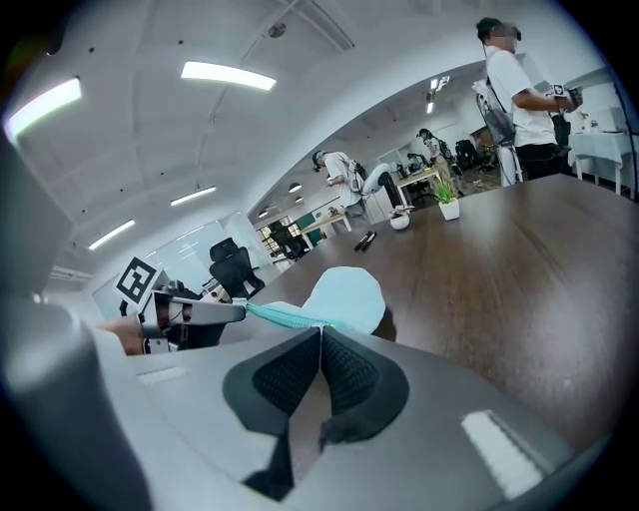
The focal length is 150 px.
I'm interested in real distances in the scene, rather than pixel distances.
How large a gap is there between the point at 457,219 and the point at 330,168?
5.382ft

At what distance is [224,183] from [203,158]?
1.65 meters

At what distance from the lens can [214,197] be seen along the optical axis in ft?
14.12

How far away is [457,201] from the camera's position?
0.31 m

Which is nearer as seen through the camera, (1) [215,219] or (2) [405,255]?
(2) [405,255]

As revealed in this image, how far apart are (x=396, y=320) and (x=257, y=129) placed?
457.6cm

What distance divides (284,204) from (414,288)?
5.74 meters

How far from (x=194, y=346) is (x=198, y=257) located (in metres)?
5.03

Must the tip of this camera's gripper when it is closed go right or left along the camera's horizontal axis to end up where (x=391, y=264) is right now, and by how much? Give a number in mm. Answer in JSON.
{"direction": "right", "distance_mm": 160}

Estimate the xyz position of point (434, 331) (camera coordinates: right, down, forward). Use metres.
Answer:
(0.129, 0.091, 0.139)

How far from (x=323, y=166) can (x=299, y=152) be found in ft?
5.43

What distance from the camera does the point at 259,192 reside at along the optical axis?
4220 millimetres

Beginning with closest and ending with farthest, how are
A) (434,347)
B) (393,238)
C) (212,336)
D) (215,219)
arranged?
(434,347), (212,336), (393,238), (215,219)

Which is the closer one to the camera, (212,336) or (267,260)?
(212,336)

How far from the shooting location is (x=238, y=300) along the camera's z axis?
8.36 inches

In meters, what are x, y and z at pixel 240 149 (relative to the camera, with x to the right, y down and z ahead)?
(-2.259, -2.850, 3.333)

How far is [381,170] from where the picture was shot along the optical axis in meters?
1.49

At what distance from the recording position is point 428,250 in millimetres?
286

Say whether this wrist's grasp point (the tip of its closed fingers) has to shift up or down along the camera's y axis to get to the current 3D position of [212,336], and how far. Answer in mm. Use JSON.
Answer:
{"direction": "down", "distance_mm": 74}

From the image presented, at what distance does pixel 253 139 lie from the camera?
126.60 inches

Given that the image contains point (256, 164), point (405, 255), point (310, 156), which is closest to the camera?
point (405, 255)

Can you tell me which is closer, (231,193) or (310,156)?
(310,156)

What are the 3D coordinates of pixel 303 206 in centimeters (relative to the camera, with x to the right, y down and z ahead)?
(-72.8, -174.4, 538.8)

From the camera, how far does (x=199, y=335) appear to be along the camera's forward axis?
0.553 ft

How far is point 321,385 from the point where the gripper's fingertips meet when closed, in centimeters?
11.8

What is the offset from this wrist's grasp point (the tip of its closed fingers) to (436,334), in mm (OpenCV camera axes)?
(136, 39, 28)

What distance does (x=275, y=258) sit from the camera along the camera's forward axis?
5410 millimetres
